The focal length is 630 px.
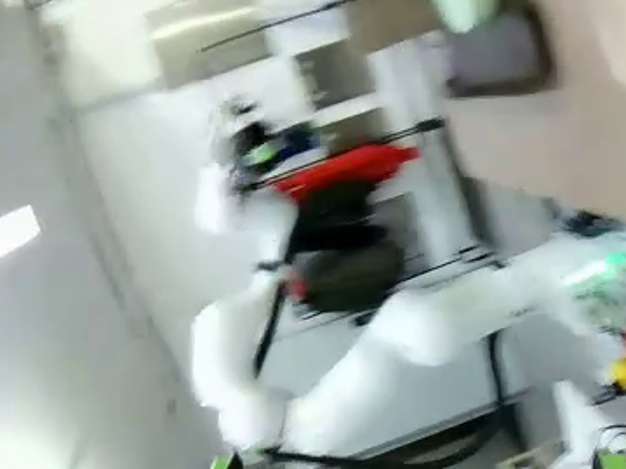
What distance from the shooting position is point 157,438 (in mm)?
3722

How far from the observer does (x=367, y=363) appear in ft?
3.23

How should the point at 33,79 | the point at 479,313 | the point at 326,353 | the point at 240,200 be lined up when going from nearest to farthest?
1. the point at 479,313
2. the point at 240,200
3. the point at 33,79
4. the point at 326,353

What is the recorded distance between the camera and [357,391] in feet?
3.19

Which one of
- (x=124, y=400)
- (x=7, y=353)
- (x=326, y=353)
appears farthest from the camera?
(x=326, y=353)

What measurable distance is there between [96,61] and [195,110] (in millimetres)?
775

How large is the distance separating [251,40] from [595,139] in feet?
12.22

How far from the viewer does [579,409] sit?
1.20 metres

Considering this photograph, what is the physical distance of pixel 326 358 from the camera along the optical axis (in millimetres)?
4518

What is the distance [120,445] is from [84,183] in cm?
176.9

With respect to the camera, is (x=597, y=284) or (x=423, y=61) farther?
(x=423, y=61)

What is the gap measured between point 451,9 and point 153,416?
3.59 meters

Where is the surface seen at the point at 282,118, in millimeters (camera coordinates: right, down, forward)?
(-217, -783, 4246)

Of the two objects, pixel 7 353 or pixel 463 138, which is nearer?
pixel 463 138

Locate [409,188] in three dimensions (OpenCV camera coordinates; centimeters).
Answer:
(67.9, -33.2, 445.4)

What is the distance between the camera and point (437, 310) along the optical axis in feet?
3.15

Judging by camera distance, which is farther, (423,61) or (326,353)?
(326,353)

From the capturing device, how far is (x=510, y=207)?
3595 millimetres

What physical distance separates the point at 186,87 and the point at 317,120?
2.989 ft

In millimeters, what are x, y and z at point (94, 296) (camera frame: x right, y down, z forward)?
(-1341, 349, 3707)

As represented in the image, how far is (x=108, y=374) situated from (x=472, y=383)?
2.61 m

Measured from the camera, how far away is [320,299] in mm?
4293

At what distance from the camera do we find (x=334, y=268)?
4.34 meters
